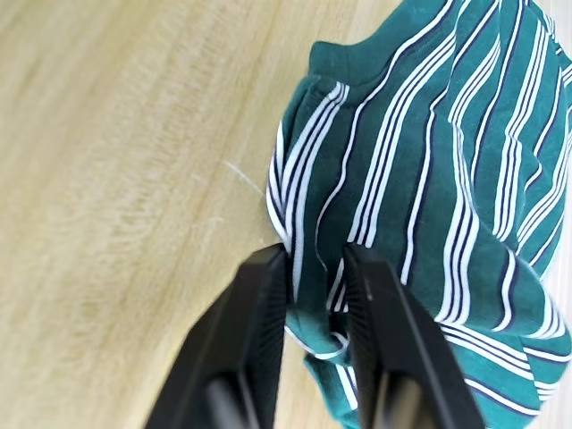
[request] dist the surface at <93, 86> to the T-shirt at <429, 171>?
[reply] 13.3 centimeters
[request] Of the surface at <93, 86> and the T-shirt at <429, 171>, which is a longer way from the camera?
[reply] The T-shirt at <429, 171>
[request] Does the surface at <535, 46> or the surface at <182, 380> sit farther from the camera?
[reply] The surface at <535, 46>
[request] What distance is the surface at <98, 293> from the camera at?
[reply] 8.0 centimeters
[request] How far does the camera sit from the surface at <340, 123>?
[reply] 11.4 centimeters
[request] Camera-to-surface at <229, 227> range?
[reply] 10.4 centimeters
